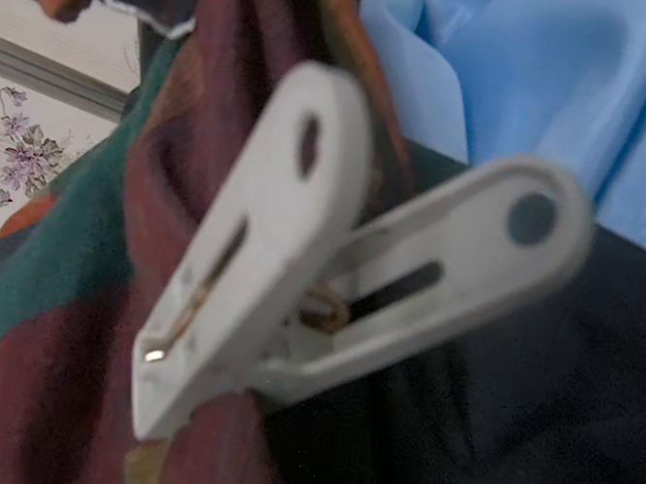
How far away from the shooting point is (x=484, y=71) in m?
0.178

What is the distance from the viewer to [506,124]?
17.4 centimetres

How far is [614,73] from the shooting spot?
150 mm

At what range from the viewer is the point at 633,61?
145 millimetres

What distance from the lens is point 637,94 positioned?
146mm

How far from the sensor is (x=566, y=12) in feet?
0.515

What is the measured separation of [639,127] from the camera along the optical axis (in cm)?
15.0

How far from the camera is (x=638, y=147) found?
0.487 ft

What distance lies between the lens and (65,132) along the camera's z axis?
62.9cm
